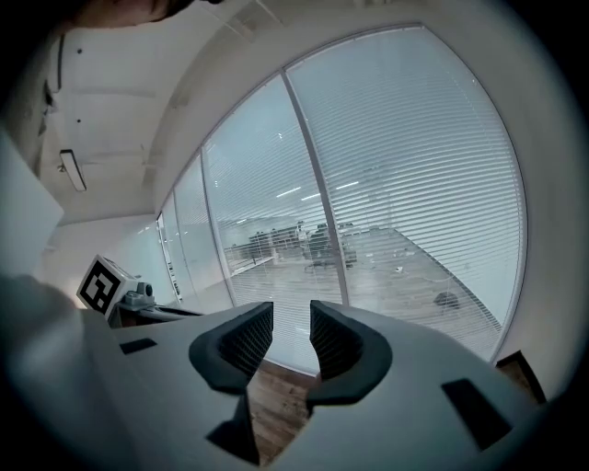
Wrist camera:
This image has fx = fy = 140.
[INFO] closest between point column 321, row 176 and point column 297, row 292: Point column 321, row 176.
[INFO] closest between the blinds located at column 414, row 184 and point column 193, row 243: The blinds located at column 414, row 184.
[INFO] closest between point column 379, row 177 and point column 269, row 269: Point column 379, row 177.
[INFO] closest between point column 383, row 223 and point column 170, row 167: Point column 383, row 223.
